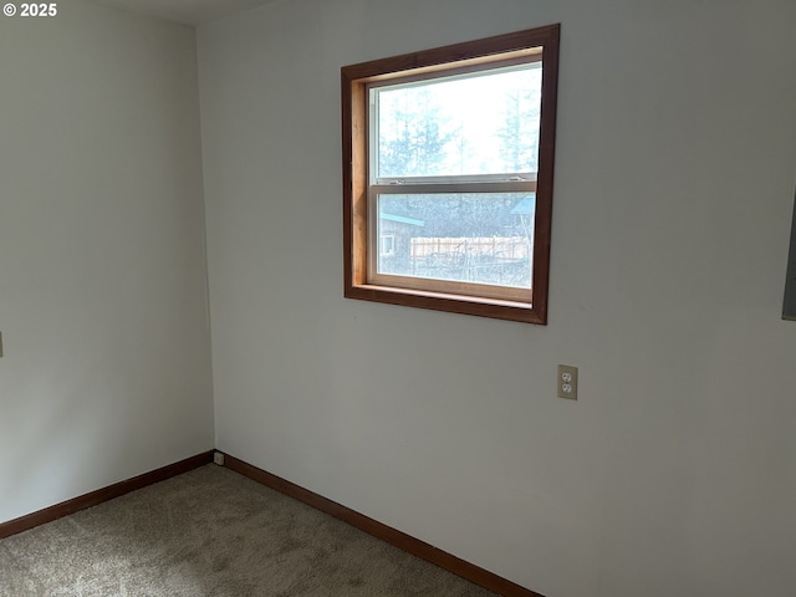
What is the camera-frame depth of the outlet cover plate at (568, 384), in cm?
202.5
